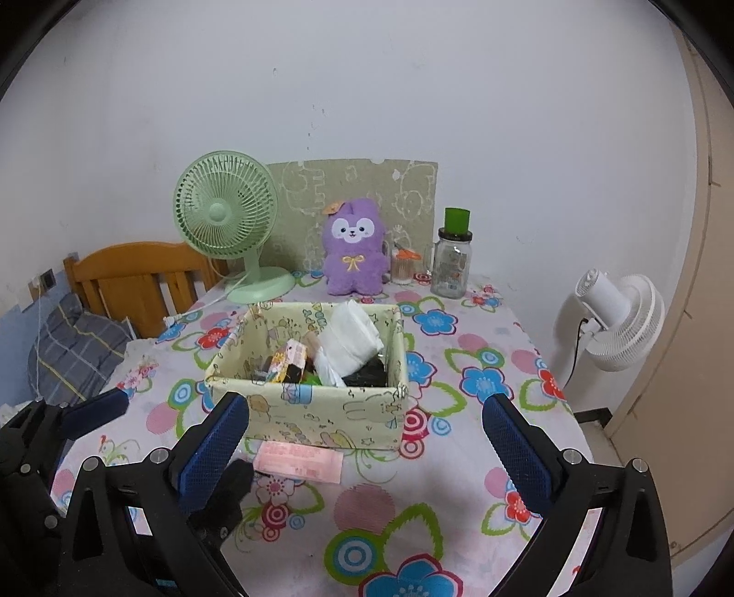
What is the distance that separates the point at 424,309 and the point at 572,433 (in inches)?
14.15

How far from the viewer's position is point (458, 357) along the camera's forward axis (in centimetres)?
41.9

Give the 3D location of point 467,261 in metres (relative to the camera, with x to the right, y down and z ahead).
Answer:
(0.212, -0.110, 0.550)

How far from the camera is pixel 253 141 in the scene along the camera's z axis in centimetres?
56.4

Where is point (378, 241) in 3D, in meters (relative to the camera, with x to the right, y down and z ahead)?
(0.029, -0.157, 0.593)

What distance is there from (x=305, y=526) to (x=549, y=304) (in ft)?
2.749

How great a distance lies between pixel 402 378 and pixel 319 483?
138 mm

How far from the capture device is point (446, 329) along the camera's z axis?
485 mm

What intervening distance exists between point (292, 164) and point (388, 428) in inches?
24.13

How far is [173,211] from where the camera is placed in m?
0.435

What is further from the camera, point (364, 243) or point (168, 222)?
point (168, 222)

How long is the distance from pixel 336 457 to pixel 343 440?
0.024 metres

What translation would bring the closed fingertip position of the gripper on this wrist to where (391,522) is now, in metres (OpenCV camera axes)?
(0.024, 0.155, 0.080)

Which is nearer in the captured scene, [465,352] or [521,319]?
[465,352]

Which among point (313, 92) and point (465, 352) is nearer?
point (465, 352)

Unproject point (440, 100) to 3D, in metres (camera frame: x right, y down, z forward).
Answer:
(0.173, -0.491, 0.495)

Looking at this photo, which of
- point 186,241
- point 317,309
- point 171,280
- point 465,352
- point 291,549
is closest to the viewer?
point 291,549

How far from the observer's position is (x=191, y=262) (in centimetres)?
69.2

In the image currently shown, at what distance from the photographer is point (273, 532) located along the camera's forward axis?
194 millimetres

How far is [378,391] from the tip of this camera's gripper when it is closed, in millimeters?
108

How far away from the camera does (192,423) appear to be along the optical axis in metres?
0.299

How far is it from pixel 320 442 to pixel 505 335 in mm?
370

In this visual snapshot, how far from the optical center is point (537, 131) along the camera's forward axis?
1.628ft

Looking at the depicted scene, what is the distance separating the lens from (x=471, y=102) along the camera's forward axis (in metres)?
0.488

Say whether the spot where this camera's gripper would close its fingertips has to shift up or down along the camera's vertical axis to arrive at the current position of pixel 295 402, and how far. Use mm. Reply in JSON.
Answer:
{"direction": "down", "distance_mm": 42}

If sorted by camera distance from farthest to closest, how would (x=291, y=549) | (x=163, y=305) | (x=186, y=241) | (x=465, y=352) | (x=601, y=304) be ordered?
(x=163, y=305) > (x=601, y=304) > (x=186, y=241) > (x=465, y=352) > (x=291, y=549)

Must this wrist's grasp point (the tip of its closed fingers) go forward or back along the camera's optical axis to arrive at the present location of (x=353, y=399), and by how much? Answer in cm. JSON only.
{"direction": "forward", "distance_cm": 10.5}
